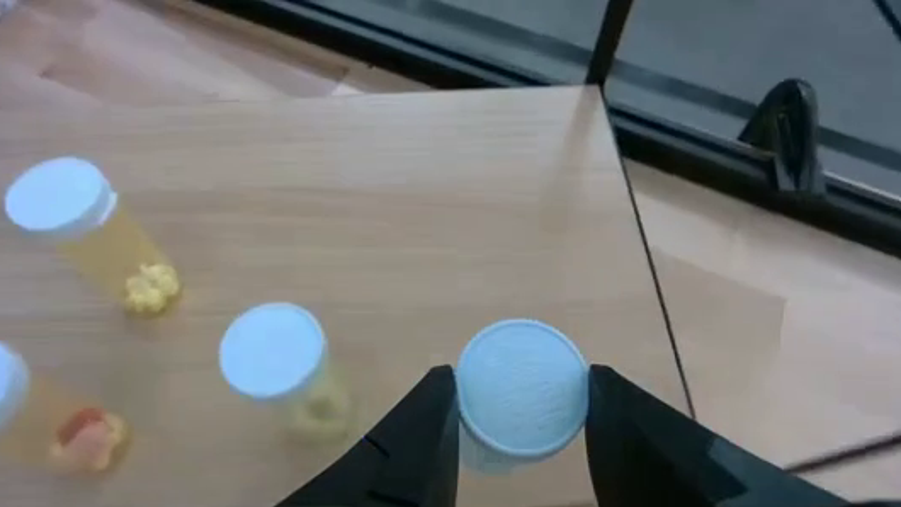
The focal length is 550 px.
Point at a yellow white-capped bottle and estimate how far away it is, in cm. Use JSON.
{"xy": [63, 205], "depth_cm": 15.9}
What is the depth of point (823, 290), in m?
0.28
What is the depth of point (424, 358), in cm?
20.6
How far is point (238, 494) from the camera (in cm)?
18.1
